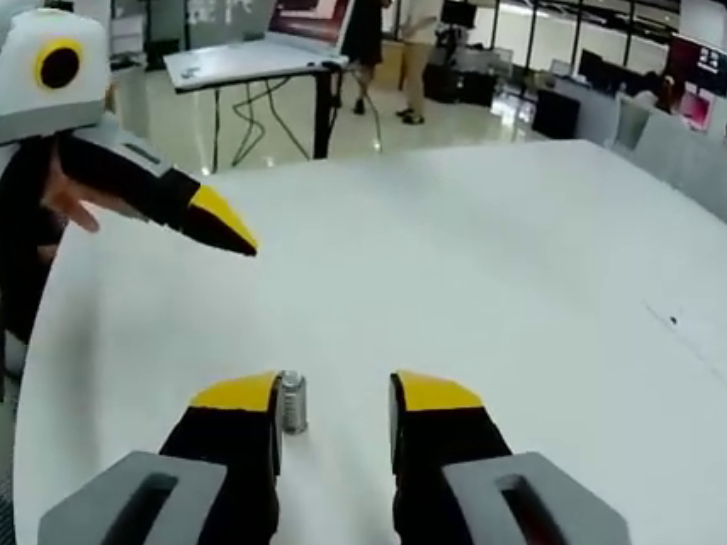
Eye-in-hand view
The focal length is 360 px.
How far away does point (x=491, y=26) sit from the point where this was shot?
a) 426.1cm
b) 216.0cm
a)

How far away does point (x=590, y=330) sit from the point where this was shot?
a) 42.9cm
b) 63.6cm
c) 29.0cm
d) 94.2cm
c)

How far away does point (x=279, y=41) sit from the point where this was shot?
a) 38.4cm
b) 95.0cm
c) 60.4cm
c)

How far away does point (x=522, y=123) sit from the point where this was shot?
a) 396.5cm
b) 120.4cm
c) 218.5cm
a)

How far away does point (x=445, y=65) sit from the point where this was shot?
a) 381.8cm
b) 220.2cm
a)

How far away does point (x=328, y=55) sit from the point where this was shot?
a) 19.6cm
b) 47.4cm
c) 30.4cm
b)

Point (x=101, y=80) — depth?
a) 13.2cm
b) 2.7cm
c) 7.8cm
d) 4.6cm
a)

